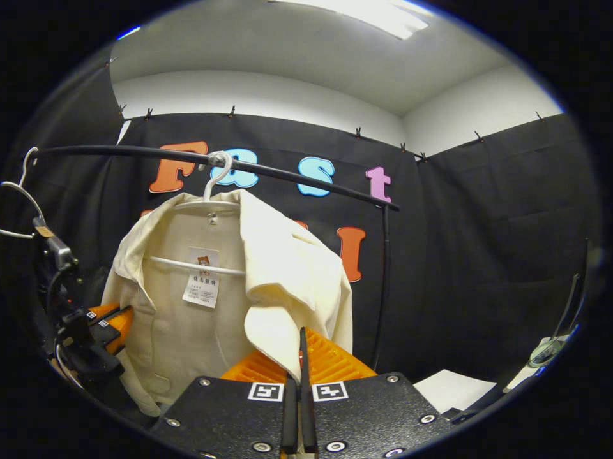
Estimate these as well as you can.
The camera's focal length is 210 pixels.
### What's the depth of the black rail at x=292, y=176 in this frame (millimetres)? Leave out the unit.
364

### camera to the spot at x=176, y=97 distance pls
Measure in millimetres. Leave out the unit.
1214

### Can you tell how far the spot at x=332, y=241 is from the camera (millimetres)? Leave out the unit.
1002

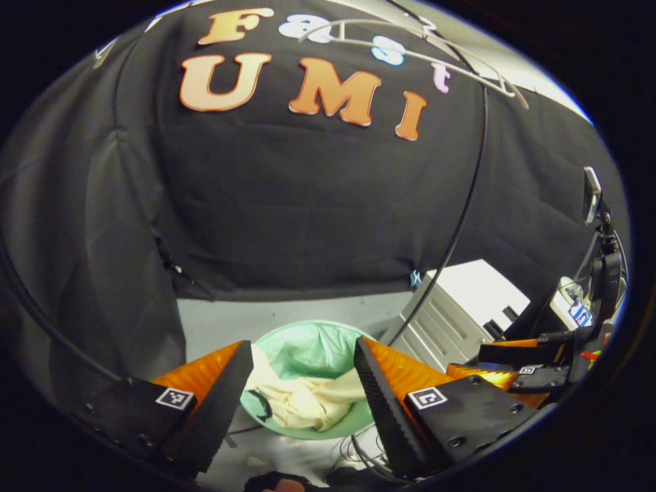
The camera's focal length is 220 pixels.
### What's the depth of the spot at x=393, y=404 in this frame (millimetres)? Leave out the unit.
71

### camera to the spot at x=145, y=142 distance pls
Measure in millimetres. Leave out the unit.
486

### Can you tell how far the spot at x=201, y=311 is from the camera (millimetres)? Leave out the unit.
993

